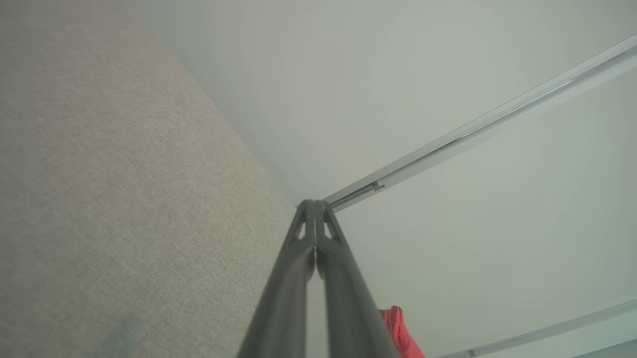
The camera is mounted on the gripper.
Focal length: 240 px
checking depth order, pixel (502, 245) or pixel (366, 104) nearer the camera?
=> pixel (366, 104)
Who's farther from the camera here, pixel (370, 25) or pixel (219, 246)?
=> pixel (370, 25)
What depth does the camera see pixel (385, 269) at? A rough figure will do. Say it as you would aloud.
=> eighty-nine centimetres
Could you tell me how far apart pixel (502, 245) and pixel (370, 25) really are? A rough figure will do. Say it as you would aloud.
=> eighty-three centimetres
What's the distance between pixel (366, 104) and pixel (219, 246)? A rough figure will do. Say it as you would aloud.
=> fifty-four centimetres
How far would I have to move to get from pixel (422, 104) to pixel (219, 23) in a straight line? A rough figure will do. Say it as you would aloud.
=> fifty-four centimetres
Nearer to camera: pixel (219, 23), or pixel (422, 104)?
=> pixel (219, 23)
